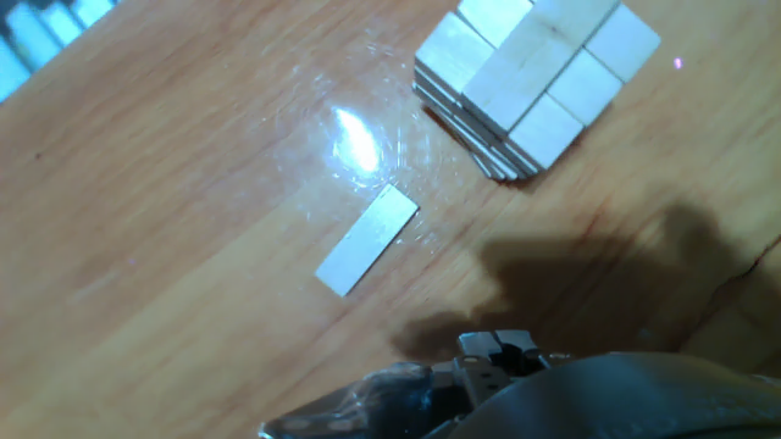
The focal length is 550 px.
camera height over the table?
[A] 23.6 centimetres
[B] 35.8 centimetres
B
